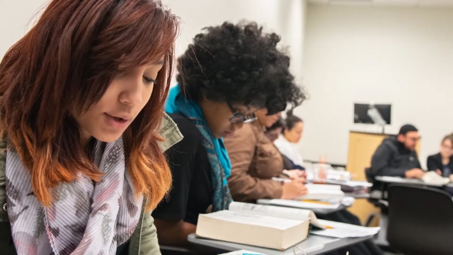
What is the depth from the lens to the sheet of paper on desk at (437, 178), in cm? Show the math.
Edge pixels: (421, 177), (449, 180)
Physical size parallel to the image plane ≈ 26.4 cm
Apparent size = √((449 - 421)² + (180 - 177)²) = 28 px
Focal length ≈ 460 px
Distance from the camera = focal length × physical size / apparent size = 460 × 26.4 / 28 = 433.7 cm
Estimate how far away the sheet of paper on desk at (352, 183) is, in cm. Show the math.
Edge pixels: (326, 182), (372, 184)
Physical size parallel to the image plane ≈ 30.4 cm
Apparent size = √((372 - 326)² + (184 - 182)²) = 46 px
Distance from the camera = focal length × physical size / apparent size = 460 × 30.4 / 46 = 304.0 cm
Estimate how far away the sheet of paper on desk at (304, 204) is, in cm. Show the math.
Edge pixels: (268, 201), (337, 207)
Physical size parallel to the image plane ≈ 31.7 cm
Apparent size = √((337 - 268)² + (207 - 201)²) = 69 px
Distance from the camera = focal length × physical size / apparent size = 460 × 31.7 / 69 = 211.3 cm
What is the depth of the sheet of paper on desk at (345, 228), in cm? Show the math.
Edge pixels: (318, 221), (379, 230)
Physical size parallel to the image plane ≈ 21.8 cm
Apparent size = √((379 - 318)² + (230 - 221)²) = 62 px
Distance from the camera = focal length × physical size / apparent size = 460 × 21.8 / 62 = 161.7 cm
